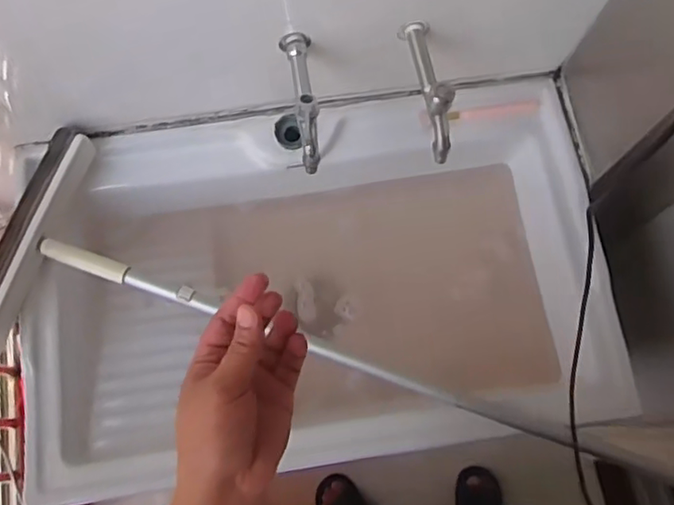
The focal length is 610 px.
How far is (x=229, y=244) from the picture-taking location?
3.323 ft

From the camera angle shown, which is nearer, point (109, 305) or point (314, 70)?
point (314, 70)

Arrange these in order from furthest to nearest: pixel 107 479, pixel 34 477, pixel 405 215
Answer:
1. pixel 405 215
2. pixel 107 479
3. pixel 34 477

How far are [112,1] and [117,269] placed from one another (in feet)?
1.224

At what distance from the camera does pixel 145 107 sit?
35.76 inches

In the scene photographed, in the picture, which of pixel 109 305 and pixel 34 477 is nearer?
pixel 34 477

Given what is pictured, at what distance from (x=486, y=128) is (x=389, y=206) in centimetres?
19.7

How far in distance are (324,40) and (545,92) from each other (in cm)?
36.3

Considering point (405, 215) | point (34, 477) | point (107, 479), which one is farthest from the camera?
point (405, 215)

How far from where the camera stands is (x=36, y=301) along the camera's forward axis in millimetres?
858

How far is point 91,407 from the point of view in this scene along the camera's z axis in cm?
88.5

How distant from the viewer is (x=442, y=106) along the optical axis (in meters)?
0.718

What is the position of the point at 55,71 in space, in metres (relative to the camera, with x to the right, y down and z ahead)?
(-0.409, -0.262, 0.875)

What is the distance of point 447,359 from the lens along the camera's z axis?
3.256ft

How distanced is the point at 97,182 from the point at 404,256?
49.6 centimetres

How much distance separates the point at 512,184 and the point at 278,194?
0.378 meters

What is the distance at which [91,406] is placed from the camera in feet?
2.913

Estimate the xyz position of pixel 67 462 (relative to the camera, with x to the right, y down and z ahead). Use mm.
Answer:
(-370, 289, 834)

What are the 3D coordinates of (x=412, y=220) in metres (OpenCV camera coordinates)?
(0.122, -0.052, 1.004)

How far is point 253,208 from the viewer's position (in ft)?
3.249

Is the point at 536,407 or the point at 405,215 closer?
the point at 536,407

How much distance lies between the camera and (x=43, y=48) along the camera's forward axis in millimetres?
862

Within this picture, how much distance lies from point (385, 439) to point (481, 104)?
0.540 m
